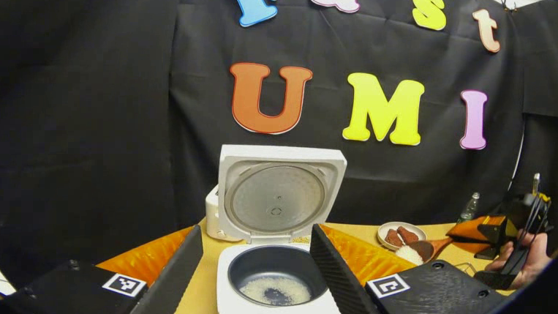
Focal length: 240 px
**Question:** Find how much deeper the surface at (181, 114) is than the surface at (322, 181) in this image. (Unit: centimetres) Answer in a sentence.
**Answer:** Taking the surface at (322, 181) as the reference, the surface at (181, 114) is farther away by 47.7 cm.

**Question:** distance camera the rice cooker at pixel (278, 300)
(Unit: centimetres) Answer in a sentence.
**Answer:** The z-distance from the camera to the rice cooker at pixel (278, 300) is 43.4 cm.

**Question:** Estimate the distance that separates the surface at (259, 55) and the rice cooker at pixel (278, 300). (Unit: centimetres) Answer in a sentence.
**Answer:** The surface at (259, 55) and the rice cooker at pixel (278, 300) are 96.3 cm apart.

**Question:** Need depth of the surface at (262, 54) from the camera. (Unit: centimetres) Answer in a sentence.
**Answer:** The surface at (262, 54) lies at roughly 88.6 cm from the camera.

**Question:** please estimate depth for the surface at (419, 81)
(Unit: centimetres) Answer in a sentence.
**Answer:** Looking through the camera, the surface at (419, 81) is about 83.4 cm away.

